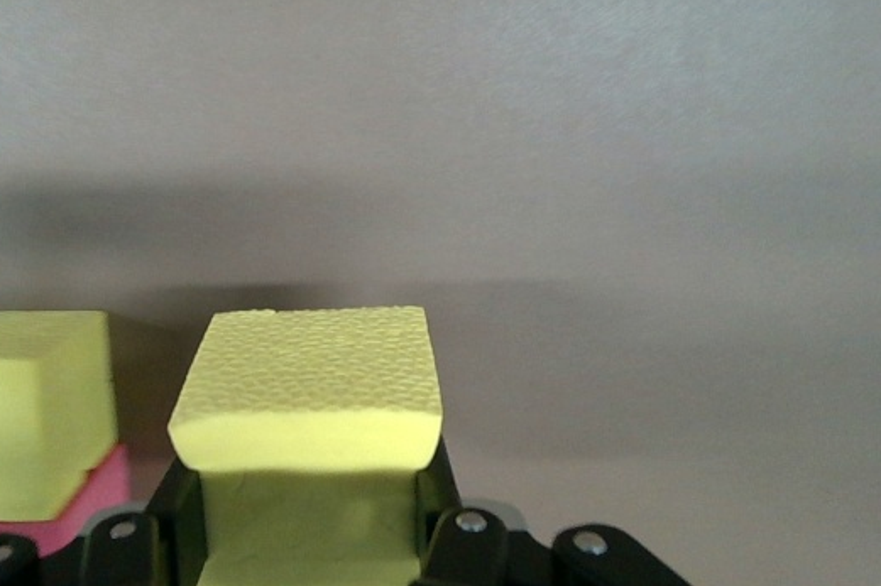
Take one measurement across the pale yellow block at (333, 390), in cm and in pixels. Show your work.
True span ≈ 5.5 cm
Edges: (182, 393), (437, 388)
Span in the image = √((437 − 182)² + (393 − 388)²) = 255 px
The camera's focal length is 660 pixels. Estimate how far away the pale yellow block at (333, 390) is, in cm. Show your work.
Distance from the camera = focal length × true span ÷ span in the image = 660 × 5.5 ÷ 255 = 14.2 cm
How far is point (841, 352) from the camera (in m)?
0.271
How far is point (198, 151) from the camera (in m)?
0.270
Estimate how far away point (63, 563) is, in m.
0.113
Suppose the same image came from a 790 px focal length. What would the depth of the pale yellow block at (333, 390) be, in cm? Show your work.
Distance from the camera = focal length × true span ÷ span in the image = 790 × 5.5 ÷ 255 = 17.0 cm
